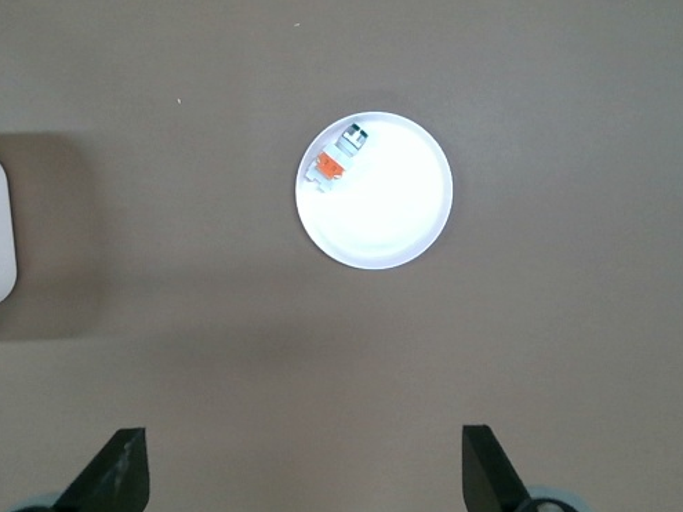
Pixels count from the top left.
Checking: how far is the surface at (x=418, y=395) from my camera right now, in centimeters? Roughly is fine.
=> 67 centimeters.
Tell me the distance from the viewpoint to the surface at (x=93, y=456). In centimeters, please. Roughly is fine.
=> 69 centimeters.
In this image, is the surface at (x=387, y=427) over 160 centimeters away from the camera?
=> No.
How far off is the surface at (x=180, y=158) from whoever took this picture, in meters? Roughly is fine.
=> 0.64 meters.
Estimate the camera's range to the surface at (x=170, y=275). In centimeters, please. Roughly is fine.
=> 66 centimeters.
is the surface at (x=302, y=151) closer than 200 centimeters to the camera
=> Yes.
